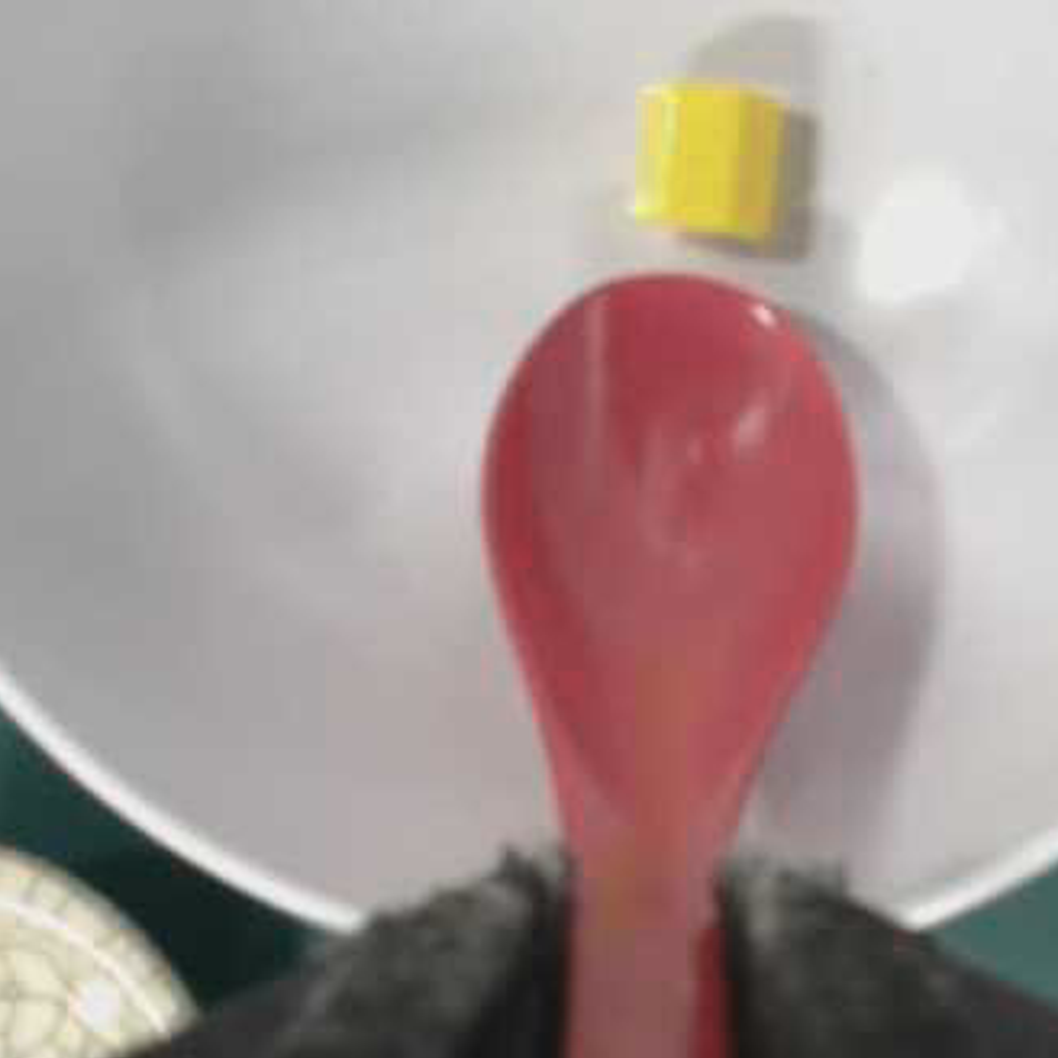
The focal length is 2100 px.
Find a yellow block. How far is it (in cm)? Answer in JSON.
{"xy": [704, 130], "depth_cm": 21.5}
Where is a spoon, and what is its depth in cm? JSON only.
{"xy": [617, 614], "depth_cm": 18.6}
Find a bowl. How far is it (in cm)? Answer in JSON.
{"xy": [166, 288], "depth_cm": 22.1}
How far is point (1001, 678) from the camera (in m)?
0.207
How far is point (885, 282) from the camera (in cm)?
22.8
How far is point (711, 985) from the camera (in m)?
0.162
